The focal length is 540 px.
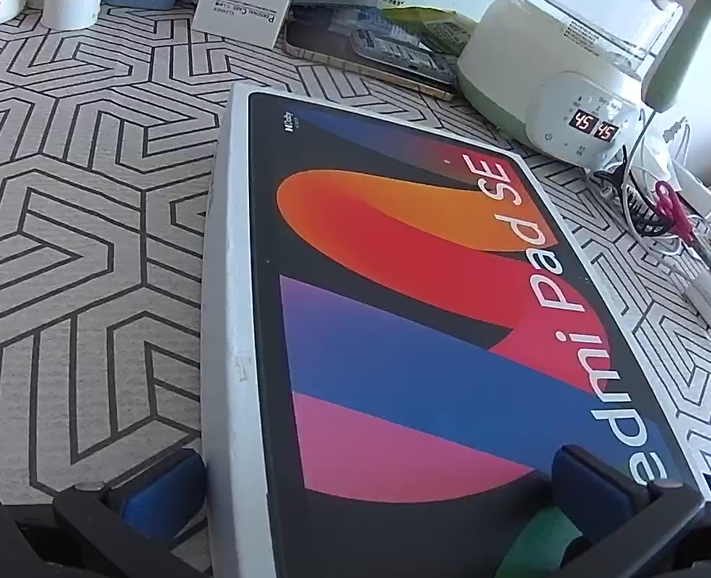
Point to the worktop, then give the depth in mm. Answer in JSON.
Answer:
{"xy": [31, 256], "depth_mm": 190}

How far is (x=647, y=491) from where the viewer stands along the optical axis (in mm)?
97

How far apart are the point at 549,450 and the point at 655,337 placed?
22.0 centimetres

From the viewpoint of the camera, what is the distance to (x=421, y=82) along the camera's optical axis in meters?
0.440

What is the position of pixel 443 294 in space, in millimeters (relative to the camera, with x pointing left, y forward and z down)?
(-30, 185, 2)

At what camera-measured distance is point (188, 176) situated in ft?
0.845

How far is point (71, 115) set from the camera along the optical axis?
260 mm

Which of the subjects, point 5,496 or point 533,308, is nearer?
point 5,496

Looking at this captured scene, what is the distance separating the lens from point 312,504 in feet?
0.382

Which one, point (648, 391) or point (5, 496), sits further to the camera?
point (648, 391)

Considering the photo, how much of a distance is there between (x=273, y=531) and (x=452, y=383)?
0.073 meters

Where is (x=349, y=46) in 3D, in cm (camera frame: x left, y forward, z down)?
(0.6, 43.8, -21.2)

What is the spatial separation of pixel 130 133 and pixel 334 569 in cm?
24.7

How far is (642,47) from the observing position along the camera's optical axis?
1.240 ft

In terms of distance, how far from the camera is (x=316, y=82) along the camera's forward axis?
38.6cm

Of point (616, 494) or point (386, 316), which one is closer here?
point (616, 494)

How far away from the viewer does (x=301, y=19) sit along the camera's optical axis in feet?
1.455

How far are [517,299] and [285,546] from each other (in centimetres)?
13.0
